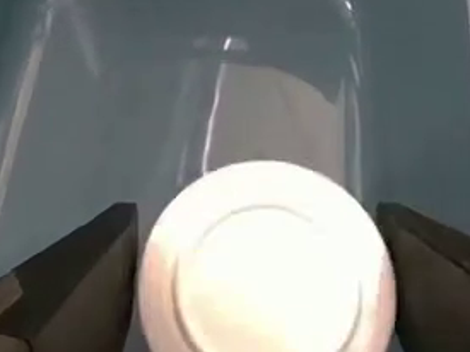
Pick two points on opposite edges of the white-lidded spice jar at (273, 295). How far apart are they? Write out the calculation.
Actual size: about 3.8 cm
Opposite edges: (137, 295), (395, 295)
Size in pixels = 395 - 137 = 258 px
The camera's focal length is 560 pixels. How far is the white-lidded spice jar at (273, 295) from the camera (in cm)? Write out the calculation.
Depth = focal length * actual size / size in pixels = 560 * 3.8 / 258 = 8.2 cm
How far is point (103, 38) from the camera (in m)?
0.24
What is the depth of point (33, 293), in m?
0.07
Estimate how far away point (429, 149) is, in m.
0.18
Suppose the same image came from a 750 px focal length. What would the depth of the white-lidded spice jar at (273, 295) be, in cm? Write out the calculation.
Depth = focal length * actual size / size in pixels = 750 * 3.8 / 258 = 11.0 cm
